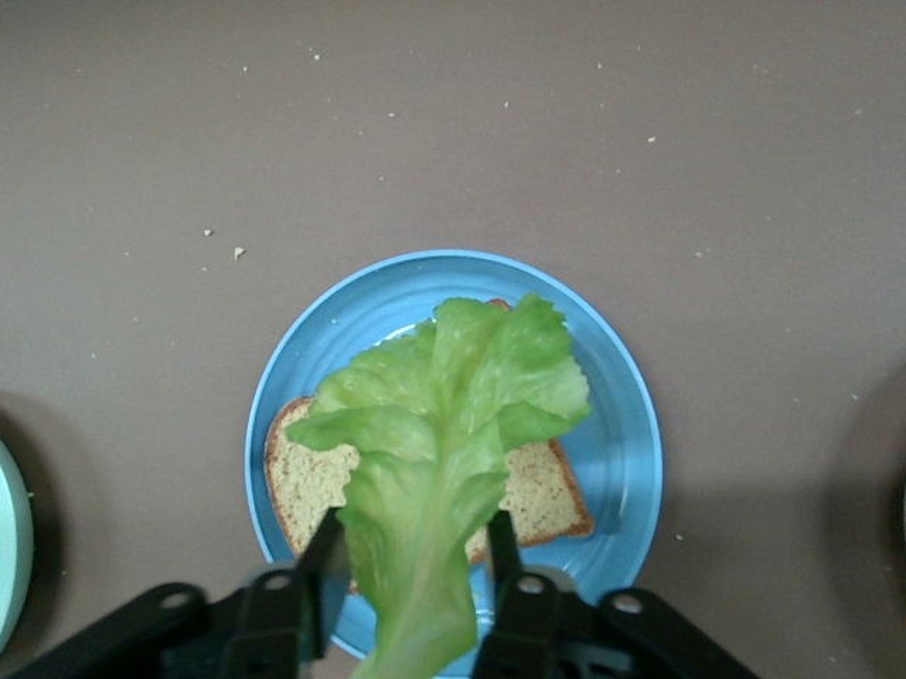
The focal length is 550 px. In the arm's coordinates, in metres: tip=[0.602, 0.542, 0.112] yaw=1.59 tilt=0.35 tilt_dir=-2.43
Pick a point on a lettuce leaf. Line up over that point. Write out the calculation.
Lettuce leaf: pixel (432, 403)
Where the gripper would land: (420, 541)
Gap right in the picture ≈ 0.008 m
Gap up in the picture ≈ 0.041 m
Picture right, in the arm's axes = (cos(yaw), sin(yaw)) = (cos(1.59), sin(1.59)) = (-0.019, 1.000)
Picture up, in the arm's axes = (-sin(yaw), cos(yaw)) = (-1.000, -0.019)
Move = gap right · picture right + gap up · picture up = 0.008 · (-0.019, 1.000) + 0.041 · (-1.000, -0.019) = (-0.041, 0.007) m
Goal = tip + move = (0.602, 0.542) + (-0.041, 0.007) = (0.561, 0.549) m
Distance to move = √((-0.041)² + 0.007²) = 0.042 m
Lined up before moving (within 0.02 m)? 0.042 ≥ 0.02, so no
